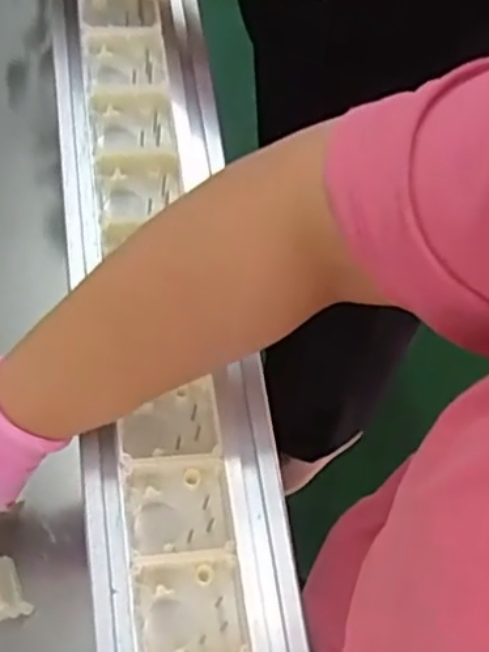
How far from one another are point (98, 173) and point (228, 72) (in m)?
0.337

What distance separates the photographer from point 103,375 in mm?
377

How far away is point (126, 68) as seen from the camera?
534mm

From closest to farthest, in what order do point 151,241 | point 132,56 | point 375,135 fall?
point 375,135 < point 151,241 < point 132,56

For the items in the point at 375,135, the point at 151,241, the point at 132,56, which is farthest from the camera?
the point at 132,56

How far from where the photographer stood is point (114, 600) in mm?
365

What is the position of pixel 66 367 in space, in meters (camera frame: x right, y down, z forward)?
(-0.088, 0.021, 0.375)

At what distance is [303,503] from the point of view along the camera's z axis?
131.1 centimetres

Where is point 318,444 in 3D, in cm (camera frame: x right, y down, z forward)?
(12.2, 20.2, 127.2)

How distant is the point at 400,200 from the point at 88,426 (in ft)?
0.633

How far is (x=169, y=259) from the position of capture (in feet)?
1.191

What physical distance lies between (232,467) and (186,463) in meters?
0.024

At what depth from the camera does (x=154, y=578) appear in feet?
1.184

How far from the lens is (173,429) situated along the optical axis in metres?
0.410

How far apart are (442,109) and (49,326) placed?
0.202 m

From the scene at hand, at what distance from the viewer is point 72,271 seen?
47.0 cm

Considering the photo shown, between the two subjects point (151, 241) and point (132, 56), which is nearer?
point (151, 241)

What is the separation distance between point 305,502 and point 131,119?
93.1 centimetres

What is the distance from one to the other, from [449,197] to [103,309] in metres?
0.178

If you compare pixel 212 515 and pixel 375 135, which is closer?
pixel 375 135

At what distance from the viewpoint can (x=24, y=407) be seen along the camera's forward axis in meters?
0.374

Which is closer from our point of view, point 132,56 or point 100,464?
point 100,464

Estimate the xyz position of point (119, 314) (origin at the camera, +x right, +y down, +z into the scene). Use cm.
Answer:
(-6.1, -0.5, 37.2)
